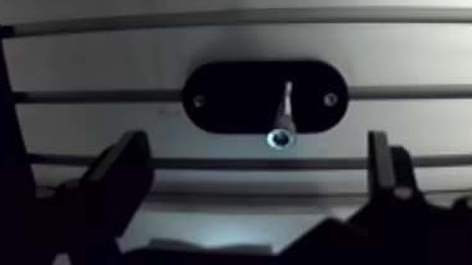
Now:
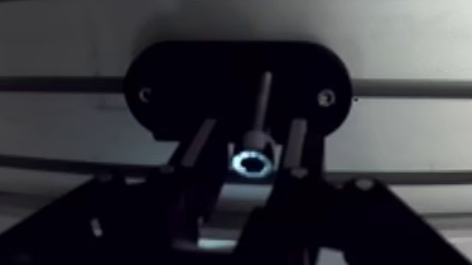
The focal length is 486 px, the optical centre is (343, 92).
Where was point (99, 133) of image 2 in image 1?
[157, 133]
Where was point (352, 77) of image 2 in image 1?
[348, 85]
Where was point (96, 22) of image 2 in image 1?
[160, 48]
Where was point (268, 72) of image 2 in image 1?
[289, 81]
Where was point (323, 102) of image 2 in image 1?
[328, 102]
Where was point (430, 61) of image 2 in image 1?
[405, 71]
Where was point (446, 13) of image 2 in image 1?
[414, 36]
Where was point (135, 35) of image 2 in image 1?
[190, 58]
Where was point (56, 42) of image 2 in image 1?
[126, 63]
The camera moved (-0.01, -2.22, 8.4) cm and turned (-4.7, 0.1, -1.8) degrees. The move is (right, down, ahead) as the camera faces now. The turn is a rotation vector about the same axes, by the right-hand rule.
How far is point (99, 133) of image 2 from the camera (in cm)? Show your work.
In image 1: (157, 133)
Lens distortion: too large to triangulate
Estimated depth: about 22.6 cm
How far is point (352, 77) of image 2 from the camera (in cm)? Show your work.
In image 1: (348, 85)
Lens distortion: small
With the camera's turn undone = (348, 85) rotated by (4.7, -0.1, 1.8) degrees = (348, 45)
Parallax in y = 45 - 77 = -32 px
Pixels from centre = 45 - 92 = -47 px
Depth = (focal length * move down - pixels from centre * move ahead) / parallax = (486 * (-2.22) - (-47) * 8.4) / (-32) = (-1078.92 - (-394.8)) / (-32) = -684.12 / (-32) = 21.4 cm
